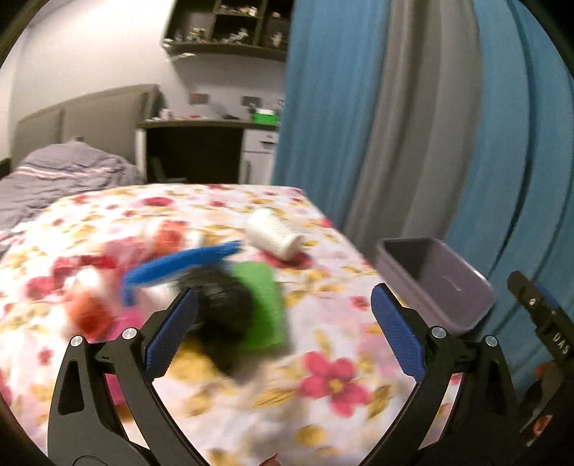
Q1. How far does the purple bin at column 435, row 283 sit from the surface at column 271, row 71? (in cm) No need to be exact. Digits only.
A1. 196

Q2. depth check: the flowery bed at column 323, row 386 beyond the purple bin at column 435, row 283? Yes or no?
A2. No.

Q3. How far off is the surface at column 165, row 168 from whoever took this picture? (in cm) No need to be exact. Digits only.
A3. 150

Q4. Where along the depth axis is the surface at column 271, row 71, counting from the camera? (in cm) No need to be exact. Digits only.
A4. 157

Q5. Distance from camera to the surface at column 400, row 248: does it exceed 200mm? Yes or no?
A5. Yes.

